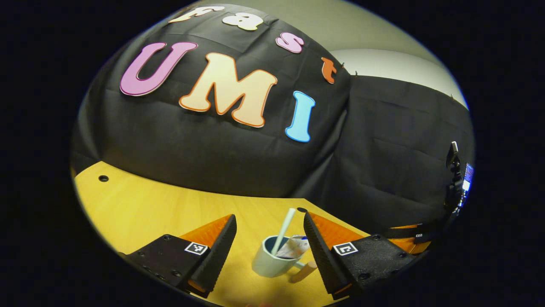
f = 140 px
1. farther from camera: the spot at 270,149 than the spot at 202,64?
Yes.
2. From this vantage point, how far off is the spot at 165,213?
25.5 cm.
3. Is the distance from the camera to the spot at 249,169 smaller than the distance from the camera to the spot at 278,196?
Yes.
